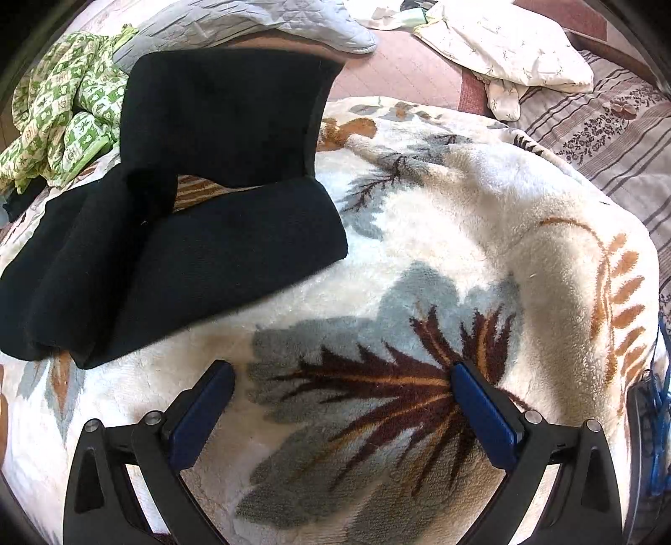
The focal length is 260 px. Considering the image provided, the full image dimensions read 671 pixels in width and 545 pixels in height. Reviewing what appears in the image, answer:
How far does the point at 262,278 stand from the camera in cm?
12.0

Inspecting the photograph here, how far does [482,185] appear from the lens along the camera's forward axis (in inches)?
5.67

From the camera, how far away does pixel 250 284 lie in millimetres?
118

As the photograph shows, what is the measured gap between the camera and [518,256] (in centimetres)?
12.2

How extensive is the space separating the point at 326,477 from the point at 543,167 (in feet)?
0.657

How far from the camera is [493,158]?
0.450 ft

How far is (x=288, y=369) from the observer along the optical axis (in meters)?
0.104

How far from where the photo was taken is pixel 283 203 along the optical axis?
13.0 cm

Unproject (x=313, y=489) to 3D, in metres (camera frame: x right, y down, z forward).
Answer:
(-0.010, 0.073, 0.073)

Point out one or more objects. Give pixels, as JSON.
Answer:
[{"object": "white printed cloth", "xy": [511, 45]}]

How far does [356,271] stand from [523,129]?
1.474 feet

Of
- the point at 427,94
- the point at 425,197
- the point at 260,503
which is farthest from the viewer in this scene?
the point at 427,94

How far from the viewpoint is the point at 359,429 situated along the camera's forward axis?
0.089 metres

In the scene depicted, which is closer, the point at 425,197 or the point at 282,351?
the point at 282,351

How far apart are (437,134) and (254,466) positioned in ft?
0.919

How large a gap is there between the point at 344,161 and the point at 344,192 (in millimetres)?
52

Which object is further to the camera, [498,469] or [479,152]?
[479,152]

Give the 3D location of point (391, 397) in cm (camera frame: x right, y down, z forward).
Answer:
(2.0, 4.4, 9.7)
